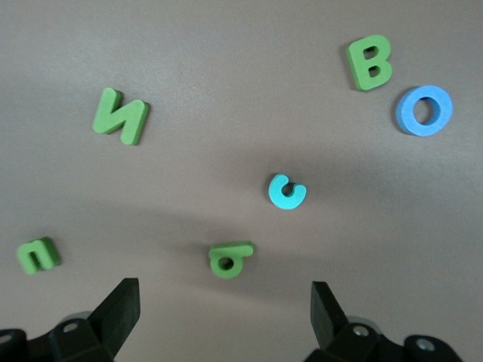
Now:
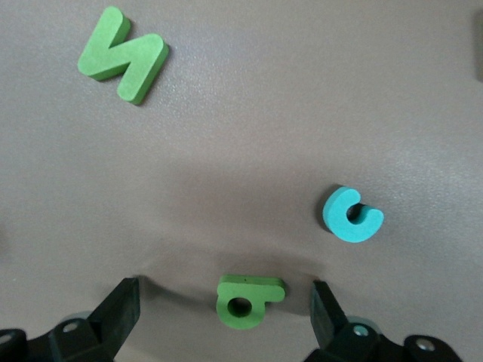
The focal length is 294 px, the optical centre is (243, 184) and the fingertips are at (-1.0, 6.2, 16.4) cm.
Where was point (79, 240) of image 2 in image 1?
[114, 238]
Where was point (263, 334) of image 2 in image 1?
[245, 279]
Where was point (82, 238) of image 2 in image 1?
[116, 237]
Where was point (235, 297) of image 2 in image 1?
[222, 257]
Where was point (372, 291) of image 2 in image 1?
[311, 238]
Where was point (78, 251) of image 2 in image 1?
[115, 246]
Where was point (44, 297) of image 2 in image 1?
[98, 281]
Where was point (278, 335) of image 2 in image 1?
[256, 278]
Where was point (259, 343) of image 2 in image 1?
[244, 285]
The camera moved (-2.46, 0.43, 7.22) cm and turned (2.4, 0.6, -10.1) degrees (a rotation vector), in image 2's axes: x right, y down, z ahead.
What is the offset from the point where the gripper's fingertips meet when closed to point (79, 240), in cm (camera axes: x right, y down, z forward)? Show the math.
Match in image 1: (114, 238)
Lens distortion: small
Without the rotation = (114, 238) rotated by (-2.4, -0.6, 10.1) degrees = (101, 227)
Disparity in x = 101 − 79 = 22 px
Pixels from centre = 101 − 243 = -142 px
Depth = (focal length × move right − pixels from centre × move ahead) ÷ disparity = (294 × (-2.46) − (-142) × 7.22) ÷ 22 = (-723.24 − (-1025.24)) ÷ 22 = 302 ÷ 22 = 13.7 cm
Right of the camera = (x − centre x) × depth ÷ focal length = (79 − 243) × 13.7 ÷ 294 = -7.6 cm
Down from the camera = (y − centre y) × depth ÷ focal length = (240 − 184) × 13.7 ÷ 294 = 2.6 cm
Offset = (right, down, depth) − fingertips = (-7.6, 2.6, 13.7) − (-1.0, 6.2, 16.4) = (-6.6, -3.6, -2.7) cm
If I closed now, would that point be between the fingertips? no
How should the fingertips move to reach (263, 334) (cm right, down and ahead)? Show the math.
Match in image 1: (245, 279)
Lens distortion: small
Without the rotation = (245, 279) rotated by (-2.4, -0.6, 10.1) degrees = (224, 291)
Disparity in y = 291 − 334 = -43 px
Pixels from centre = 291 − 184 = 107 px
Depth = (focal length × move down − pixels from centre × move ahead) ÷ disparity = (294 × 0.43 − 107 × 7.22) ÷ (-43) = (126.42 − 772.54) ÷ (-43) = -646.12 ÷ (-43) = 15.0 cm
Right of the camera = (x − centre x) × depth ÷ focal length = (263 − 243) × 15.0 ÷ 294 = 1.0 cm
Down from the camera = (y − centre y) × depth ÷ focal length = (334 − 184) × 15.0 ÷ 294 = 7.7 cm
Offset = (right, down, depth) − fingertips = (1.0, 7.7, 15.0) − (-1.0, 6.2, 16.4) = (2.0, 1.5, -1.4) cm
If I closed now, would that point be between the fingertips? maybe
